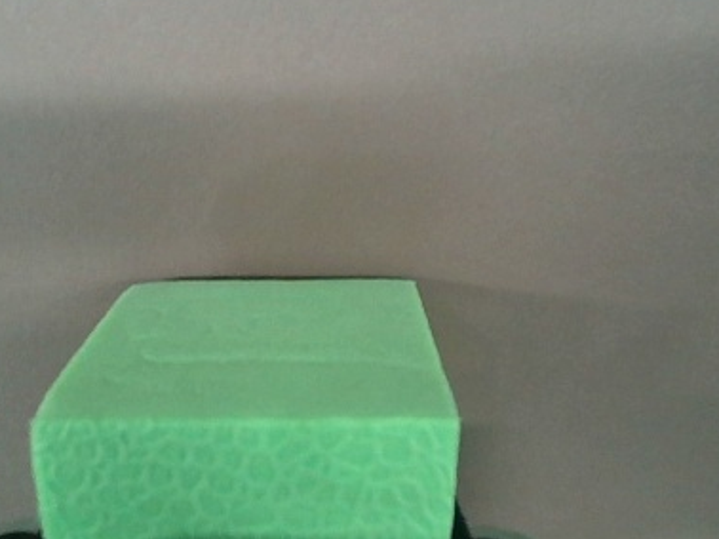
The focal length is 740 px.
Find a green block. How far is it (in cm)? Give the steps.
Location: (269, 418)
Edge pixels: (37, 416), (457, 421)
Size in the image = sqrt((457 - 37)^2 + (421 - 416)^2) = 420 px
Real size: about 5.8 cm
Depth = focal length * real size / size in the image = 740 * 5.8 / 420 = 10.2 cm
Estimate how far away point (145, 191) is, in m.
0.154
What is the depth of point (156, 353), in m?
0.124
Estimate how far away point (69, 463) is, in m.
0.103
